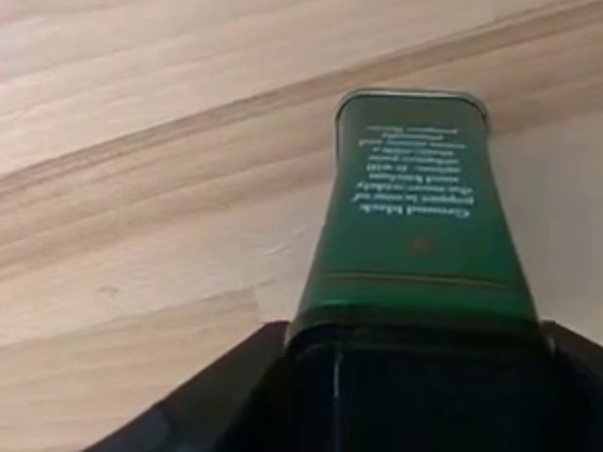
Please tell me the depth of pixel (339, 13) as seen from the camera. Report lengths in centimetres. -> The camera is 14 cm from pixel (339, 13).
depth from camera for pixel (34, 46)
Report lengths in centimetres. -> That's 15 cm.
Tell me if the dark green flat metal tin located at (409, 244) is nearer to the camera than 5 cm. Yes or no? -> No.
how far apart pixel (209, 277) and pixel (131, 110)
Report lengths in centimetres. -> Close to 5 cm.
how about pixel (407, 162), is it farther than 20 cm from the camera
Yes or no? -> No.
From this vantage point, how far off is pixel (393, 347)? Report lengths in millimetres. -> Depth: 74 mm.
